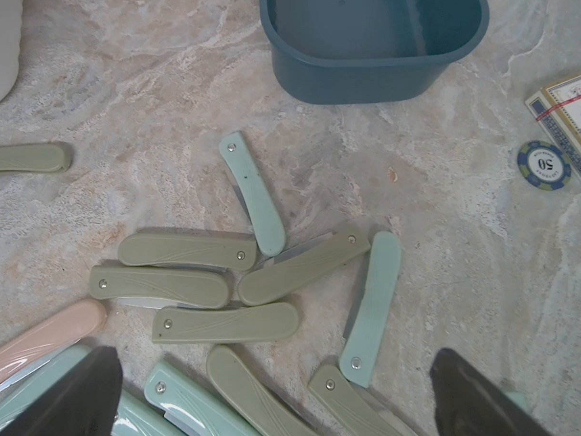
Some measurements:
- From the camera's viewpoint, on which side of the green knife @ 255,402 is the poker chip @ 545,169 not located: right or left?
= left
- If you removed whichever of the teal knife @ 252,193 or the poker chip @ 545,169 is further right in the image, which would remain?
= the teal knife
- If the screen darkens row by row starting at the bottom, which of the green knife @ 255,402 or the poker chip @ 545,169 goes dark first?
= the green knife
